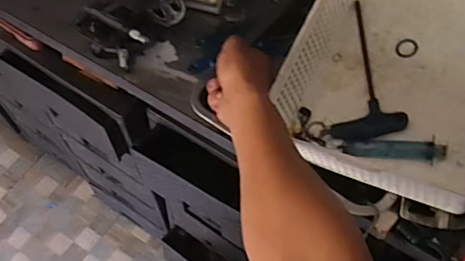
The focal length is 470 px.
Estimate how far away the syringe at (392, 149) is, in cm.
54.7
